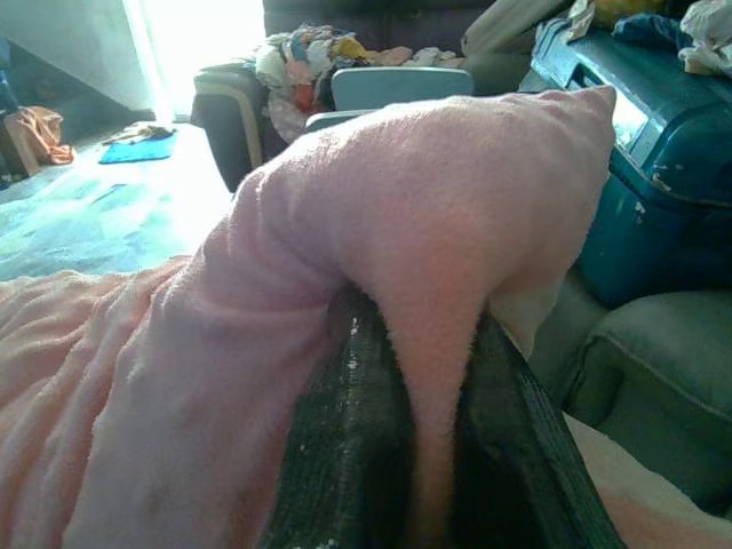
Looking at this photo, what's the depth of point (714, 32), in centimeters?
63.4 cm.
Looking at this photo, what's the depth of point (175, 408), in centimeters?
9.9 cm.
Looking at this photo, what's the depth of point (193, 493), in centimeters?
9.5 cm.
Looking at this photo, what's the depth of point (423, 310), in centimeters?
6.5 cm.
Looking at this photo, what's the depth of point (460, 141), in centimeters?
7.4 cm.
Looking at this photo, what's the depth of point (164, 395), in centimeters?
10.1 cm.
